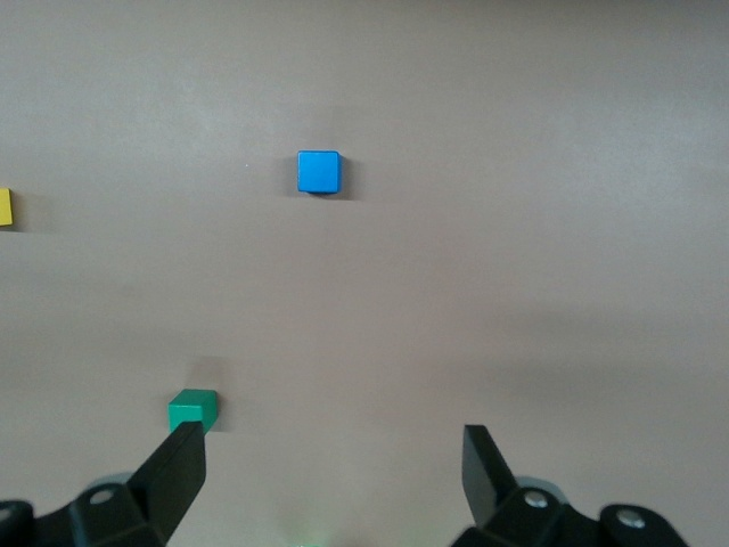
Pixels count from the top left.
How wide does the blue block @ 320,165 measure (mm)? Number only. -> 51
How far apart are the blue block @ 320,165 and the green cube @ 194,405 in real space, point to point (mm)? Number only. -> 371
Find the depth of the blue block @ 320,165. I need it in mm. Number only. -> 533
